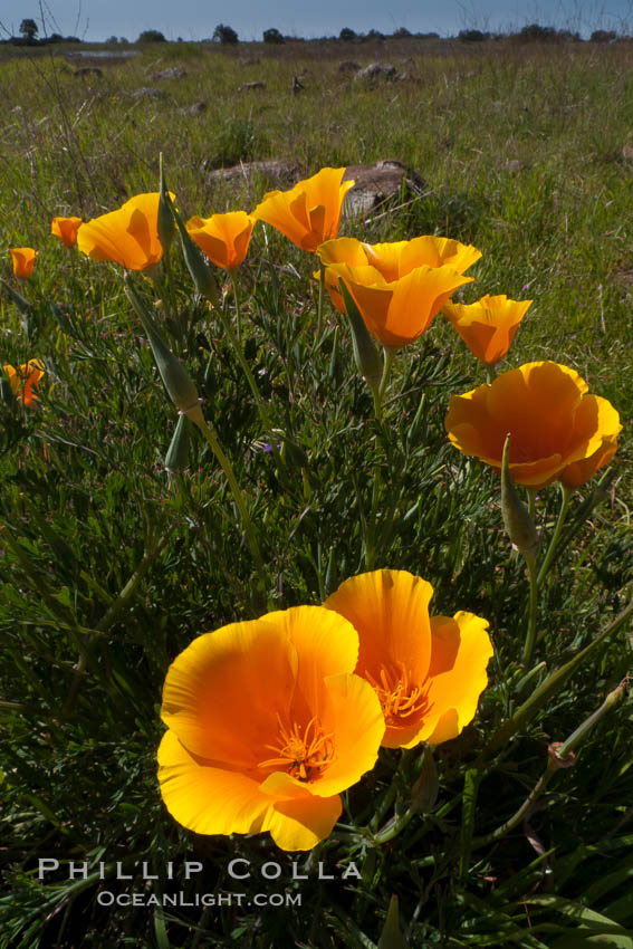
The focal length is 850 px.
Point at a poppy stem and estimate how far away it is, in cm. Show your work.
Position in the image: (233, 490)
Opposite edges: (198, 405), (267, 586)
Size in the image = sqrt((267 - 198)^2 + (586 - 405)^2) = 194 px
Real size: about 6.0 cm
Depth = focal length * real size / size in the image = 850 * 6.0 / 194 = 26.3 cm
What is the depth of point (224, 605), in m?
0.326
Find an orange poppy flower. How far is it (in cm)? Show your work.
Position in the image: (268, 727)
Opposite edges: (208, 832), (333, 613)
Size in the image = sqrt((333 - 208)^2 + (832 - 613)^2) = 252 px
Real size: about 6.9 cm
Depth = focal length * real size / size in the image = 850 * 6.9 / 252 = 23.3 cm
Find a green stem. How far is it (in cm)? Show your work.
Position in the image: (376, 465)
Opposite edges: (370, 569), (385, 346)
Size in the image = sqrt((385 - 370)^2 + (569 - 346)^2) = 224 px
Real size: about 7.6 cm
Depth = focal length * real size / size in the image = 850 * 7.6 / 224 = 28.8 cm
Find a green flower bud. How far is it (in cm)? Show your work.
Position in the image: (164, 357)
Opposite edges: (125, 277), (191, 409)
Size in the image = sqrt((191 - 125)^2 + (409 - 277)^2) = 148 px
Real size: about 4.5 cm
Depth = focal length * real size / size in the image = 850 * 4.5 / 148 = 25.8 cm
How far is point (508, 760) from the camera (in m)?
0.305
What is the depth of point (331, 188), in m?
0.348
